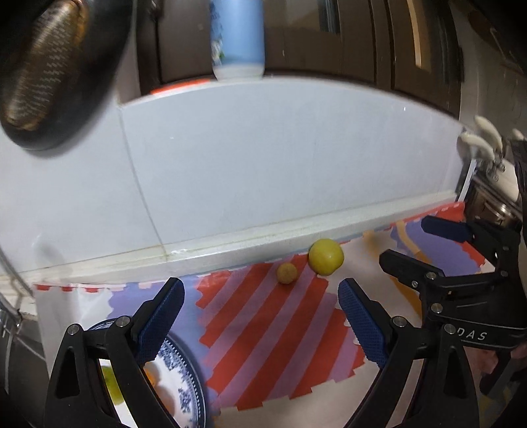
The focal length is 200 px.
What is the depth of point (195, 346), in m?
0.20
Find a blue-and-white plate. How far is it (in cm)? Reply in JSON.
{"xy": [184, 388], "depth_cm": 14.5}
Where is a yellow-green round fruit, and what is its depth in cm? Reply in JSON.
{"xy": [325, 257], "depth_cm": 25.3}
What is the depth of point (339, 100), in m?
0.19
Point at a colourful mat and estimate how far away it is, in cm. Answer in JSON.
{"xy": [270, 329], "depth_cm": 21.5}
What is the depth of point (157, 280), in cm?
26.2
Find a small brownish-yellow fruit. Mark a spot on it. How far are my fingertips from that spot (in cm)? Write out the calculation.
Where the fingertips would meet: at (261, 276), depth ≈ 13.1 cm
Small brownish-yellow fruit: at (286, 273), depth ≈ 26.0 cm
Forward = object depth - fingertip depth = 26.0 - 13.1 = 12.9 cm
Right of the fingertips ≈ 3.3 cm
Down from the fingertips ≈ 3.1 cm
Distance = √(forward² + right² + down²) = √(12.9² + 3.3² + 3.1²) = 13.7 cm
